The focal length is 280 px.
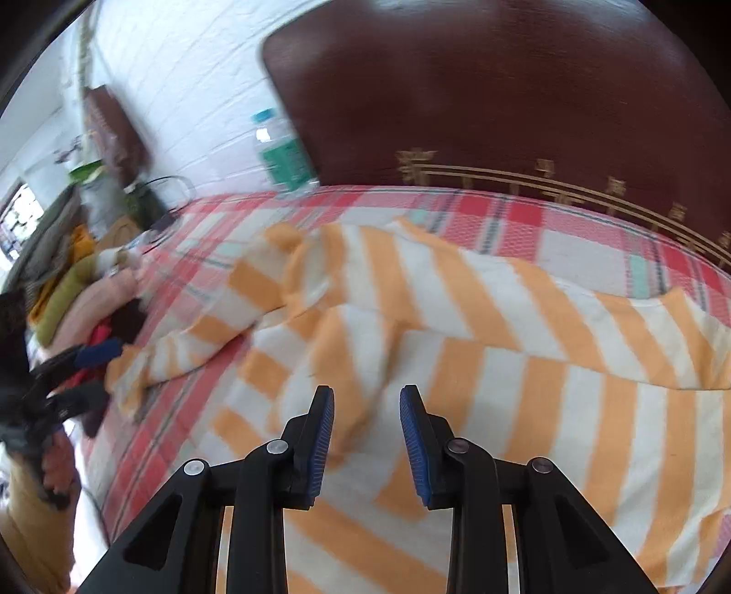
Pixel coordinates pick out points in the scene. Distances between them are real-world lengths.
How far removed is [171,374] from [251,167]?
0.433 m

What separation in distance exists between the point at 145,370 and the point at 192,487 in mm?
279

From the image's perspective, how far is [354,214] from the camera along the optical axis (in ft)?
0.960

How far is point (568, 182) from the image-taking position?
0.650ft

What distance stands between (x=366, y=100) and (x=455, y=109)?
4.08 inches

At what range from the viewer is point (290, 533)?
122 mm

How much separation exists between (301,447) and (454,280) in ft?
0.492

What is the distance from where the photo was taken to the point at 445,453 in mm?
75

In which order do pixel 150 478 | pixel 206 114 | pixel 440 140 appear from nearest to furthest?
pixel 150 478 → pixel 440 140 → pixel 206 114

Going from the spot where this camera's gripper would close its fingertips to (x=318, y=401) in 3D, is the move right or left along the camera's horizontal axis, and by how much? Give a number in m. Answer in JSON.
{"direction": "left", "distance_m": 0.020}

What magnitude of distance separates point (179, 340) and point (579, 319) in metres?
0.331

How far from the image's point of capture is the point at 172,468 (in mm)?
175

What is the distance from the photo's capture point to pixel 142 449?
20.0 centimetres

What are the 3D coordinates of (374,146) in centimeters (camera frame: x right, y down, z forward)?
(0.9, -21.4, 29.8)

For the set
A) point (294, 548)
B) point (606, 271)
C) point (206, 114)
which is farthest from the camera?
point (206, 114)

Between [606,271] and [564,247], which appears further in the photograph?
[564,247]

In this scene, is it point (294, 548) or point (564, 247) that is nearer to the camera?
point (294, 548)

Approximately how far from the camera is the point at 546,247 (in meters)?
0.183

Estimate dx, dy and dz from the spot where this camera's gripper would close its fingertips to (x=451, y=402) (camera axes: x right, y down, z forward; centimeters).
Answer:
(4.4, 0.8, 1.3)

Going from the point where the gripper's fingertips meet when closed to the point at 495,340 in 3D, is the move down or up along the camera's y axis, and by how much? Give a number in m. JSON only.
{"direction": "up", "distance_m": 0.025}

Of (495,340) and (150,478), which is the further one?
(150,478)

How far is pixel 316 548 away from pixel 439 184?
354 millimetres

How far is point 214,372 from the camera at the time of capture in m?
0.225

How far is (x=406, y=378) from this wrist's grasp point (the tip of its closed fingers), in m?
0.036

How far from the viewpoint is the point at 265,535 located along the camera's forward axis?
4.4 cm

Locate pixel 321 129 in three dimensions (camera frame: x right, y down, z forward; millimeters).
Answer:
(-61, -256, 310)

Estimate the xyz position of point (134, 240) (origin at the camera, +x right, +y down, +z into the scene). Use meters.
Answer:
(-0.739, -0.253, 0.635)
